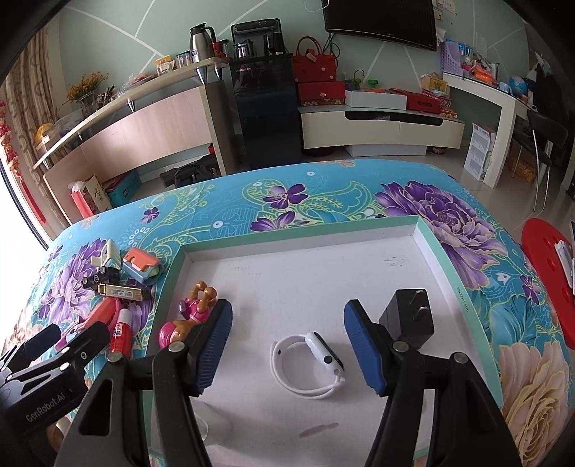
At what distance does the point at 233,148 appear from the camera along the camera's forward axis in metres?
1.24

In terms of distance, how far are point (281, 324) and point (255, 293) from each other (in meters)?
0.04

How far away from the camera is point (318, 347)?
14.3cm

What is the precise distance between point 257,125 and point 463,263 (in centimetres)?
119.3

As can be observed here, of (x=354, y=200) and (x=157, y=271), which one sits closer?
(x=157, y=271)

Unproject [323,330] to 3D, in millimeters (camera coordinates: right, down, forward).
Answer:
(33, 74, 186)

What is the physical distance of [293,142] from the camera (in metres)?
1.18

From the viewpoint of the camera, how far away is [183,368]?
66 mm

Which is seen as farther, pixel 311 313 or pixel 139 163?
pixel 139 163

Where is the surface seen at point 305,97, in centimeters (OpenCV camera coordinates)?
(12.1, -94.8, 115.7)

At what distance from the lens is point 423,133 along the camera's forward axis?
1179 mm

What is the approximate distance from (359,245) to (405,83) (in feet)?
6.04

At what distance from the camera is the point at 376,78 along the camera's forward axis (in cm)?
119.0

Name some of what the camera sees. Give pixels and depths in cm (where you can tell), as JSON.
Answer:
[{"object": "white tray", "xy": [424, 230], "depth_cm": 22.2}, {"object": "white smartwatch", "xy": [312, 361]}]

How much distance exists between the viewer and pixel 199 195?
36.7cm

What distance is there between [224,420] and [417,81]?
2157 millimetres

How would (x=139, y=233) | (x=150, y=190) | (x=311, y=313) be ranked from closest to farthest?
1. (x=311, y=313)
2. (x=139, y=233)
3. (x=150, y=190)

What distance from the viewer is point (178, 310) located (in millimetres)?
217
